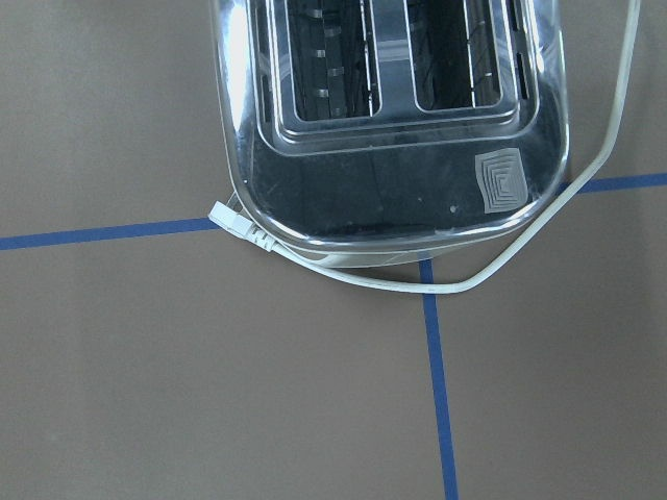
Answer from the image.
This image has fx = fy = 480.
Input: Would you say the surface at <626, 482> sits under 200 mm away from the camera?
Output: Nope.
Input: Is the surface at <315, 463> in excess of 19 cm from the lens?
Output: Yep.
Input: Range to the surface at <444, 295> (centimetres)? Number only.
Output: 38.5
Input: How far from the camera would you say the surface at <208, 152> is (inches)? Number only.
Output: 15.6
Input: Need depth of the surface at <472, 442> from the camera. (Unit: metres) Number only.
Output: 0.376
